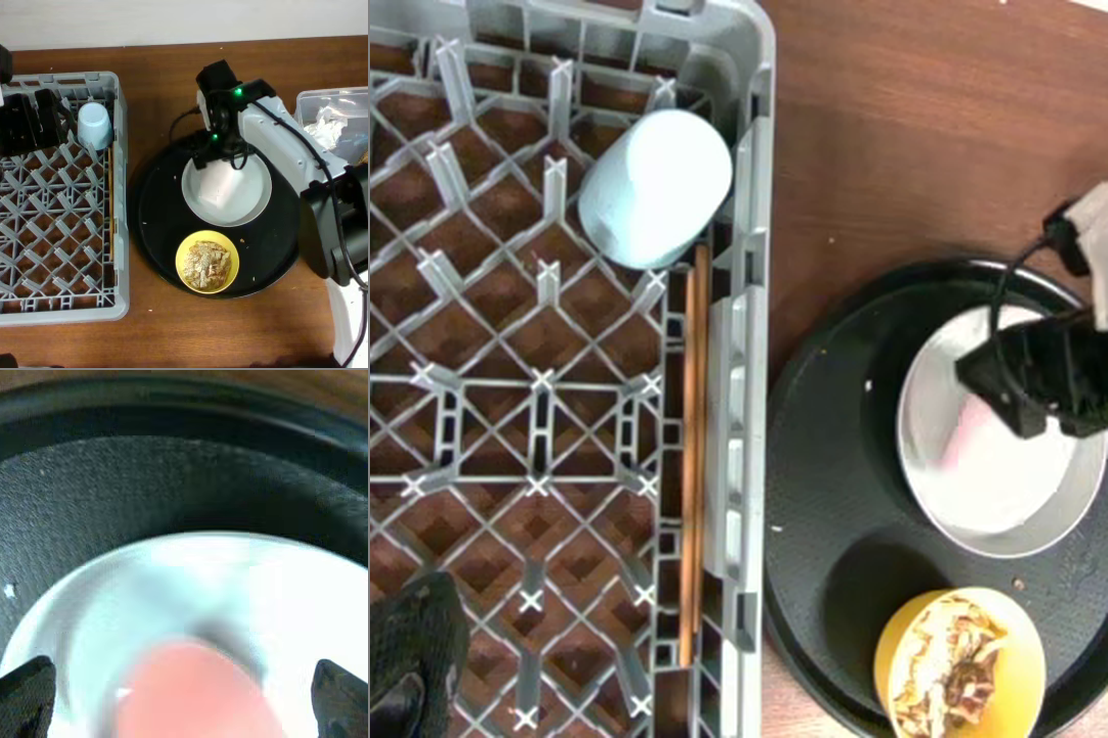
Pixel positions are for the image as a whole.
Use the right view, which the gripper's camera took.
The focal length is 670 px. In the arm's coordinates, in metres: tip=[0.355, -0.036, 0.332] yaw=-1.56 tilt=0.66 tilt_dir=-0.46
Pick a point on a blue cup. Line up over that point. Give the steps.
Blue cup: at (655, 185)
Going straight down, the gripper lands at: (612, 487)
Offset right in the image ≈ 0.007 m
Offset up in the image ≈ 0.156 m
Image right, in the arm's axes = (cos(yaw), sin(yaw)) = (cos(-1.56), sin(-1.56)) = (0.011, -1.000)
Image up, in the arm's axes = (-sin(yaw), cos(yaw)) = (1.000, 0.011)
Move = offset right × image right + offset up × image up = 0.007 × (0.011, -1.000) + 0.156 × (1.000, 0.011) = (0.156, -0.005) m
Target = tip + move = (0.355, -0.036) + (0.156, -0.005) = (0.511, -0.041) m
Length of the move = √(0.156² + (-0.005)²) = 0.156 m
Lined up before moving (within 0.02 m)? 0.156 ≥ 0.02, so no
